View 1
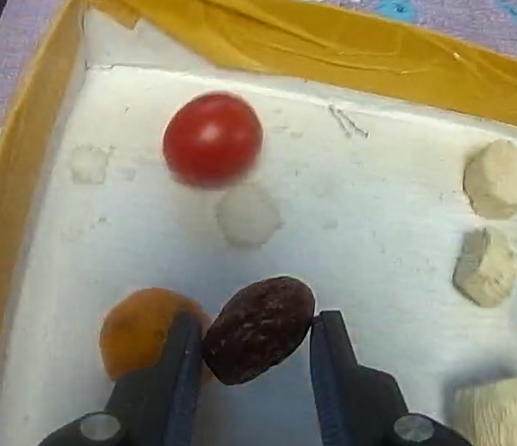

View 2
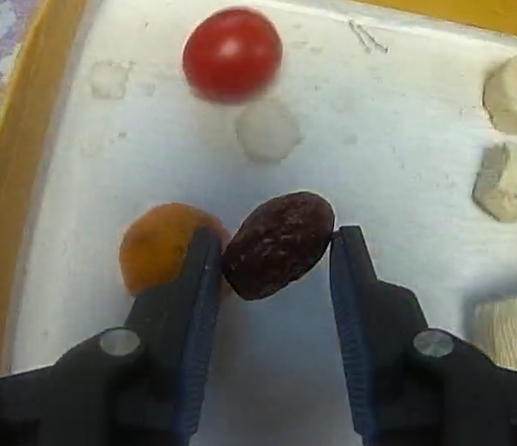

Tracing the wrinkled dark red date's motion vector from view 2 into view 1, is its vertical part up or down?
Down.
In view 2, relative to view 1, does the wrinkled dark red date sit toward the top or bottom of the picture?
Top.
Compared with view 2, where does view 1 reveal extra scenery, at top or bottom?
Top.
